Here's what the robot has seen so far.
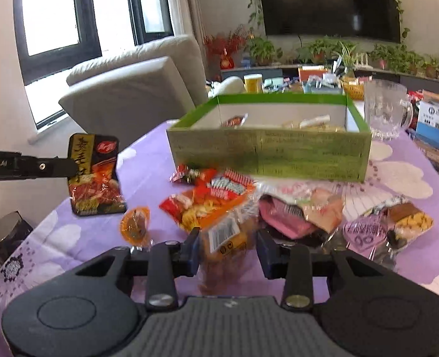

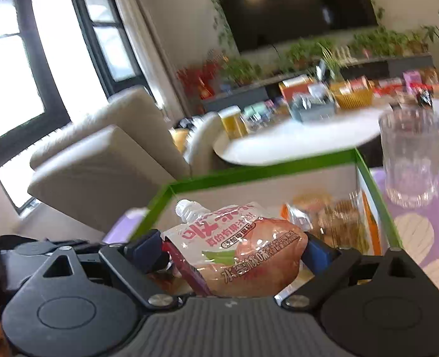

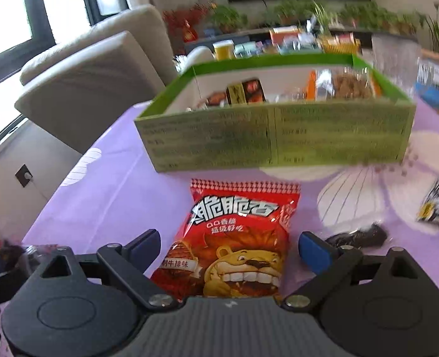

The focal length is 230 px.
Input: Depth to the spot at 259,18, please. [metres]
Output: 2.020 m
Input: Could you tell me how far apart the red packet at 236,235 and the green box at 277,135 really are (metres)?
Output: 0.103 m
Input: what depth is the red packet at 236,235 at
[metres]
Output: 0.145 m
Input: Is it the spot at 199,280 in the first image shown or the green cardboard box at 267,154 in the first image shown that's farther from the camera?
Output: the green cardboard box at 267,154 in the first image shown
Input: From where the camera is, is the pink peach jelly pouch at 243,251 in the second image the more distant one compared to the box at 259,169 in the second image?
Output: no
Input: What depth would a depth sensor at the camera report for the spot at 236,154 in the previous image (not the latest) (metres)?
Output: 0.811 m
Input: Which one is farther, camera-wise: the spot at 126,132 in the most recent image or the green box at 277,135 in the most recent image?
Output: the spot at 126,132 in the most recent image
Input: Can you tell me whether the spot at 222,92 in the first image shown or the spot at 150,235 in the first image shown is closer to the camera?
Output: the spot at 150,235 in the first image shown
